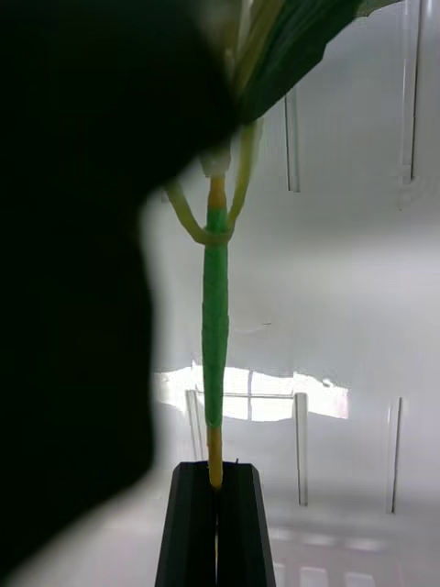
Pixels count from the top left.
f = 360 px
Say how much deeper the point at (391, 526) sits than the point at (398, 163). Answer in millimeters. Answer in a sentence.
Depth-wise, the point at (391, 526) exceeds the point at (398, 163) by 50 millimetres.
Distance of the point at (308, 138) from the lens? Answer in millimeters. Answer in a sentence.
From the lens, the point at (308, 138) is about 155 millimetres away.
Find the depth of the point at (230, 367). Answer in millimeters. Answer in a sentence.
Along the camera's viewing axis, the point at (230, 367) is 195 millimetres out.
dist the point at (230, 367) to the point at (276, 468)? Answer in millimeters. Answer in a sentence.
The point at (230, 367) and the point at (276, 468) sit about 68 millimetres from each other.
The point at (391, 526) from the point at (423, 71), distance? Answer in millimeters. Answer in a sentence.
The actual distance between the point at (391, 526) and the point at (423, 71) is close to 228 millimetres.
